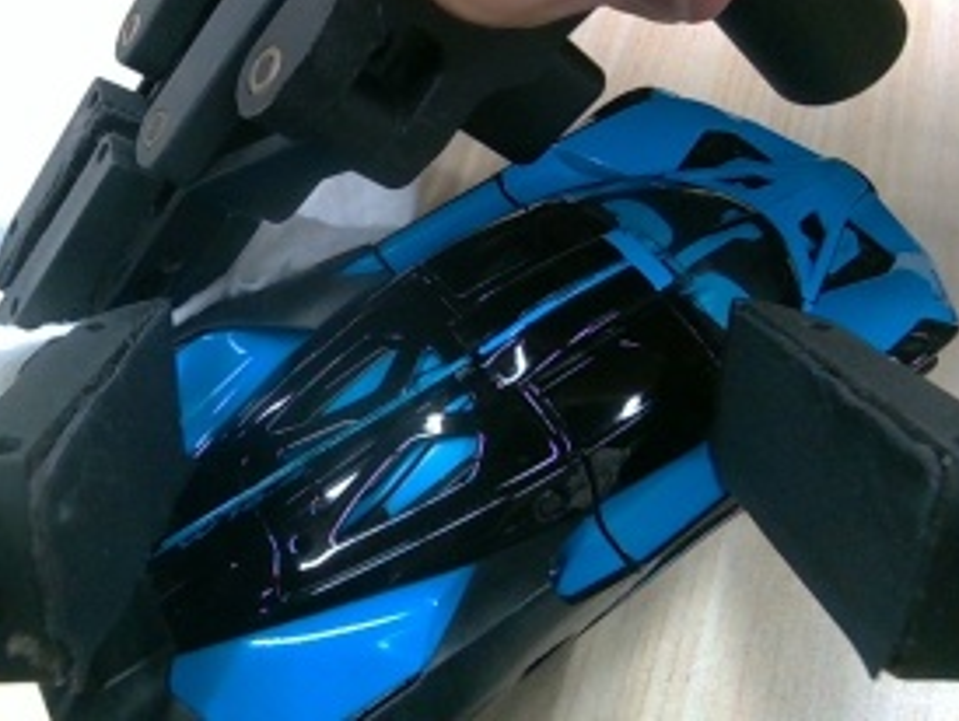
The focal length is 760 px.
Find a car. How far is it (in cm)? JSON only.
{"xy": [449, 397], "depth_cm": 9.0}
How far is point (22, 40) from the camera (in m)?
0.183
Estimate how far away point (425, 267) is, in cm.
10.3
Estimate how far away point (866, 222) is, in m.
0.118
